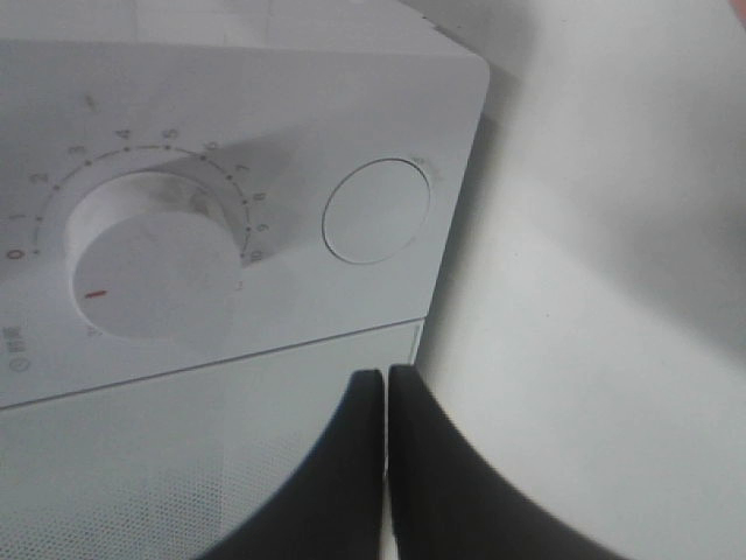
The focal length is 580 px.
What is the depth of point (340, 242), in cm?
16.9
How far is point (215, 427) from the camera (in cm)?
18.8
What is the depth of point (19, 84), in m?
0.115
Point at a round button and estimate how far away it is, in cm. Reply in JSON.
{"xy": [375, 210], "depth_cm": 16.9}
